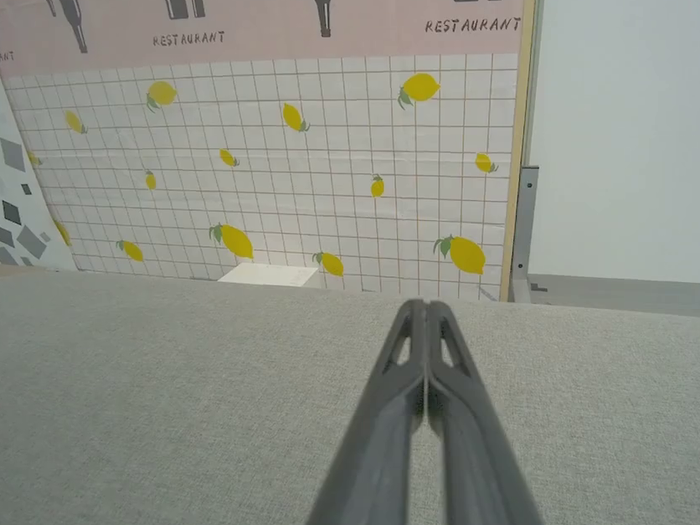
range to point (x=698, y=423): 0.248 m
3D distance between point (x=698, y=423) and point (x=287, y=345): 0.326 m
point (x=99, y=229) depth from viewpoint: 1.272 m
